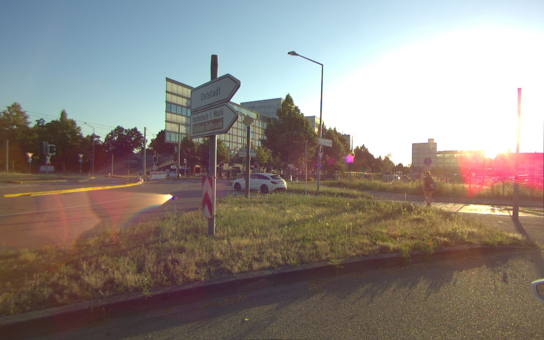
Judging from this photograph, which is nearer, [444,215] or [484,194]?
[444,215]

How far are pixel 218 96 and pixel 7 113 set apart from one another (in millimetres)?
69970

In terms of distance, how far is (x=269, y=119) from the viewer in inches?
1988

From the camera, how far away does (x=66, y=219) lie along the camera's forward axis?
24.2 feet

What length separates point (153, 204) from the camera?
1062 centimetres

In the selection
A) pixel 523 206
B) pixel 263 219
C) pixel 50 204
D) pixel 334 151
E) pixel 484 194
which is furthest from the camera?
pixel 334 151

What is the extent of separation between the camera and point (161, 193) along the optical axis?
14527 millimetres

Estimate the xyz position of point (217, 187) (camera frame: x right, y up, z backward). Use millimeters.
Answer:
(-4454, -1131, -21962)

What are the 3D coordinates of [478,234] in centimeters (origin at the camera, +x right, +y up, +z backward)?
(460, -134, -627)

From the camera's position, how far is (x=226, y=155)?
231ft

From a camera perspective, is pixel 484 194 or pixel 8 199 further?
pixel 484 194

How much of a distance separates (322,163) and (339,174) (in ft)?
72.8

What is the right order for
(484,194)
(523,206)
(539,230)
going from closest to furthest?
(539,230), (523,206), (484,194)

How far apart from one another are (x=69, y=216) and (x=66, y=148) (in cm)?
6000

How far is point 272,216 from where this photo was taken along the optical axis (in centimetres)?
719

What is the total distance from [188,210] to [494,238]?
779 centimetres

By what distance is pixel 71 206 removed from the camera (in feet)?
31.0

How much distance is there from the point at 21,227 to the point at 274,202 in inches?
278

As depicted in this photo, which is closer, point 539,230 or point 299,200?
point 539,230

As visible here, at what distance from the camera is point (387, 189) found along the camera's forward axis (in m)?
24.2

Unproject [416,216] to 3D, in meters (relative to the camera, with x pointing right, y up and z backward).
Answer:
(4.14, -1.23, -8.08)

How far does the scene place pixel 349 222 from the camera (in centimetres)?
720

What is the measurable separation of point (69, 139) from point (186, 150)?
2720 centimetres
